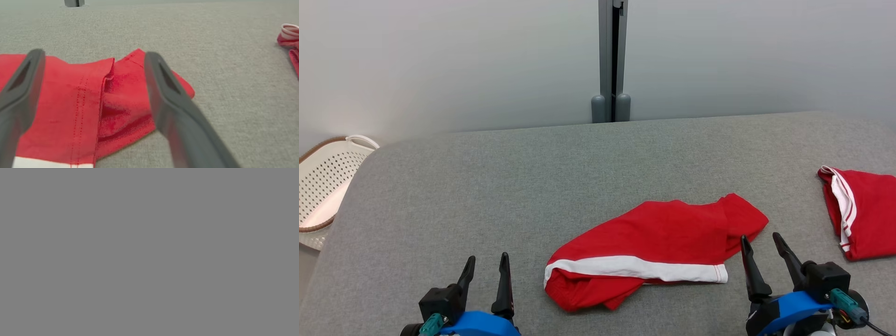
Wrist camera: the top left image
Input: Along the camera's optical axis, how much farther is the surface at 208,60 than the surface at 13,65?
Options: 0.07 metres | 0.21 metres | 0.15 metres | 0.10 metres
Output: 0.10 metres
Input: Please report the distance between the lens and the surface at 154,156.
Options: 0.22 metres | 0.52 metres | 0.34 metres
Output: 0.22 metres
Input: What's the 3D distance the surface at 46,41 to the surface at 208,60?
Options: 0.22 metres | 0.07 metres | 0.04 metres | 0.12 metres
Output: 0.22 metres
Input: Which one is more in the foreground, the surface at 46,41 or the surface at 137,57?
Options: the surface at 46,41 | the surface at 137,57
Output: the surface at 137,57
Input: How far is the surface at 13,65 to the surface at 137,57?
Options: 1.28 metres | 0.12 metres | 0.59 metres | 0.27 metres
Output: 0.12 metres
Input: Need depth of the surface at 262,38 from the camera.
Options: 0.37 metres | 0.19 metres
Output: 0.37 metres
Input: Depth of the surface at 77,33 from the viewer?
Options: 0.13 metres | 0.36 metres | 0.08 metres | 0.22 metres
Output: 0.36 metres
